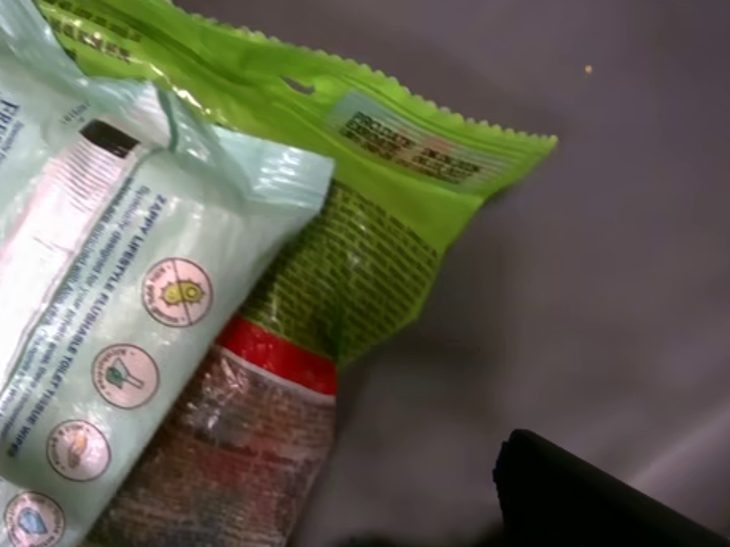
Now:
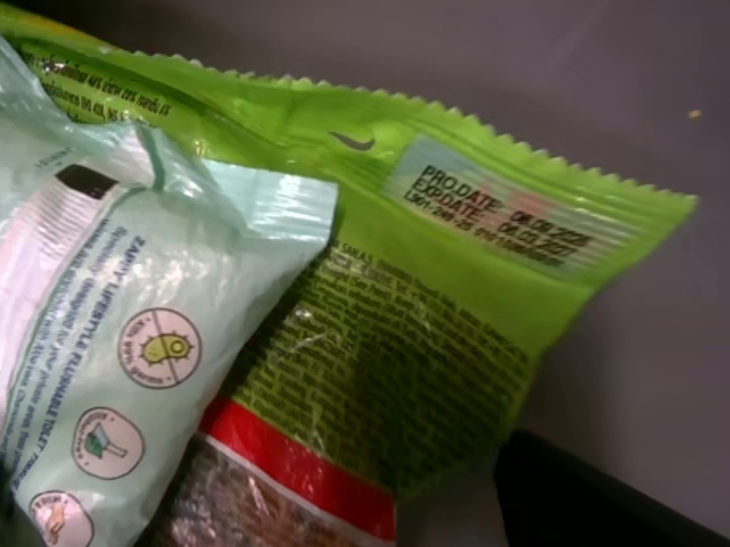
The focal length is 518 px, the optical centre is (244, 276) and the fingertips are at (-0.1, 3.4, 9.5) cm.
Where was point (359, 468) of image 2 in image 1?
[309, 344]
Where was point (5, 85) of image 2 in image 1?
[16, 29]
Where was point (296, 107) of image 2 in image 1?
[251, 54]
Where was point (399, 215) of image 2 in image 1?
[339, 146]
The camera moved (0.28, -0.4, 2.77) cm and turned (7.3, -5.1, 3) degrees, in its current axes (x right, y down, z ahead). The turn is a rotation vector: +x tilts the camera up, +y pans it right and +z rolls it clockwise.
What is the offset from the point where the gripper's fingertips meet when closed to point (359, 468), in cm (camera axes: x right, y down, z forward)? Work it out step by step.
Match in image 1: (309, 344)
Lens distortion: small
Without the rotation = (309, 344) rotated by (-7.3, 5.1, -3) degrees = (364, 409)
Shift in y = 409 - 468 = -59 px
Pixels from centre = 409 - 276 = 133 px
Depth = (focal length · move down - pixels from centre · move ahead) / shift = (518 · (-0.4) - 133 · 2.77) / (-59) = (-207.2 - 368.41) / (-59) = -575.61 / (-59) = 9.8 cm
Right of the camera = (x - centre x) · depth / focal length = (359 - 244) · 9.8 / 518 = 2.2 cm
Down from the camera = (y - centre y) · depth / focal length = (468 - 276) · 9.8 / 518 = 3.6 cm
From the fingertips = (right, down, depth) - fingertips = (2.2, 3.6, 9.8) - (-0.1, 3.4, 9.5) = (2.3, 0.2, 0.3) cm
If I closed now, would that point be between the fingertips? maybe
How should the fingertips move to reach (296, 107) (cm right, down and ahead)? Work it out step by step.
Match in image 1: (251, 54)
Lens distortion: small
Without the rotation = (251, 54) rotated by (-7.3, 5.1, -3) degrees = (286, 126)
Shift in y = 126 - 107 = 19 px
Pixels from centre = 126 - 276 = -150 px
Depth = (focal length · move down - pixels from centre · move ahead) / shift = (518 · (-0.4) - (-150) · 2.77) / 19 = (-207.2 - (-415.5)) / 19 = 208.3 / 19 = 11.0 cm
Right of the camera = (x - centre x) · depth / focal length = (296 - 244) · 11.0 / 518 = 1.1 cm
Down from the camera = (y - centre y) · depth / focal length = (107 - 276) · 11.0 / 518 = -3.6 cm
From the fingertips = (right, down, depth) - fingertips = (1.1, -3.6, 11.0) - (-0.1, 3.4, 9.5) = (1.2, -7.0, 1.5) cm
If I closed now, would that point be between the fingertips? no
